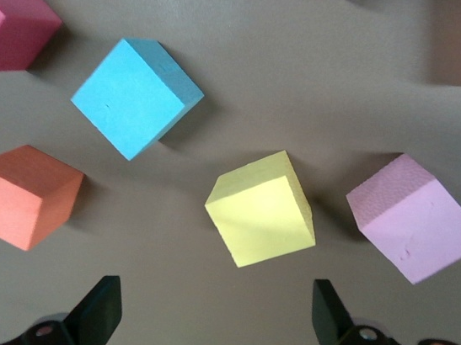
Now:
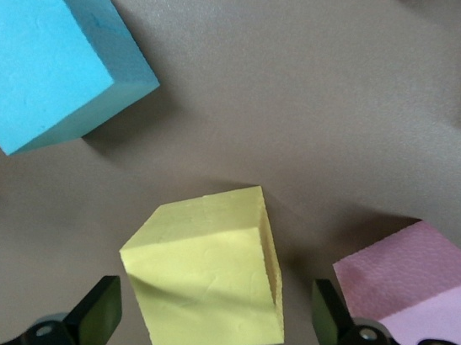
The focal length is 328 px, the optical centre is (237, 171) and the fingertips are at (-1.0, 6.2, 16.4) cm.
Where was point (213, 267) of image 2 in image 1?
[263, 205]
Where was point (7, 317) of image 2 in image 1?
[128, 270]
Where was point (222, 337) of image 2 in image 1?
[276, 248]
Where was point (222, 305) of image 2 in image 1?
[272, 228]
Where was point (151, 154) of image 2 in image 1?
[206, 142]
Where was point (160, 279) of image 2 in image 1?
[232, 218]
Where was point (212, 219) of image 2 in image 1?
[256, 177]
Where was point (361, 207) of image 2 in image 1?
[359, 152]
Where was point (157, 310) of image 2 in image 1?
[233, 238]
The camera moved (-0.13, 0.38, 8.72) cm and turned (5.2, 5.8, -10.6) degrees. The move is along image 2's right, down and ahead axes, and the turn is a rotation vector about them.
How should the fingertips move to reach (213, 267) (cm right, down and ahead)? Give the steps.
In image 1: (263, 205)
Lens distortion: small
Corrected for the turn = (263, 205) rotated by (-5.2, -5.8, 10.6) degrees = (220, 236)
Parallax in y = 236 - 267 = -31 px
Pixels from centre = 236 - 171 = 65 px
Depth = (focal length · move down - pixels from centre · move ahead) / parallax = (328 · 0.38 - 65 · 8.72) / (-31) = (124.64 - 566.8) / (-31) = -442.16 / (-31) = 14.3 cm
Right of the camera = (x - centre x) · depth / focal length = (213 - 237) · 14.3 / 328 = -1.0 cm
Down from the camera = (y - centre y) · depth / focal length = (267 - 171) · 14.3 / 328 = 4.2 cm
From the fingertips = (right, down, depth) - fingertips = (-1.0, 4.2, 14.3) - (-1.0, 6.2, 16.4) = (0.0, -2.0, -2.1) cm
Between the fingers? no
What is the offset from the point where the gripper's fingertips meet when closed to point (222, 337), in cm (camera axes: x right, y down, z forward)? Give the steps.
In image 1: (276, 248)
Lens distortion: small
Corrected for the turn = (276, 248) rotated by (-5.2, -5.8, 10.6) degrees = (225, 283)
Parallax in y = 283 - 337 = -54 px
Pixels from centre = 283 - 171 = 112 px
Depth = (focal length · move down - pixels from centre · move ahead) / parallax = (328 · 0.38 - 112 · 8.72) / (-54) = (124.64 - 976.64) / (-54) = -852 / (-54) = 15.8 cm
Right of the camera = (x - centre x) · depth / focal length = (222 - 237) · 15.8 / 328 = -0.7 cm
Down from the camera = (y - centre y) · depth / focal length = (337 - 171) · 15.8 / 328 = 8.0 cm
From the fingertips = (right, down, depth) - fingertips = (-0.7, 8.0, 15.8) - (-1.0, 6.2, 16.4) = (0.3, 1.8, -0.6) cm
Between the fingers? maybe
